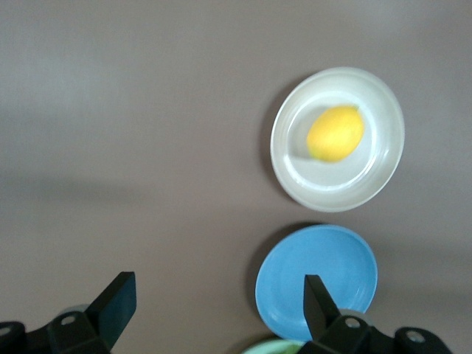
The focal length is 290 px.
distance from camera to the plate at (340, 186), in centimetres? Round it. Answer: 43 cm
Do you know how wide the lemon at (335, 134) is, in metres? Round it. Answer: 0.08 m
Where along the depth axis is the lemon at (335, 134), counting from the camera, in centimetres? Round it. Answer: 36 cm
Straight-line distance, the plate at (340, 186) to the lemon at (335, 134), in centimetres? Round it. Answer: 10 cm
